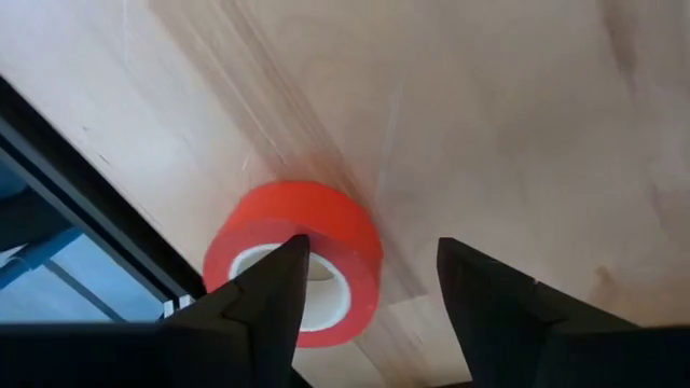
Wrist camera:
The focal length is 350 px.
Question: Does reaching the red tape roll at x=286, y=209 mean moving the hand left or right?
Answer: left

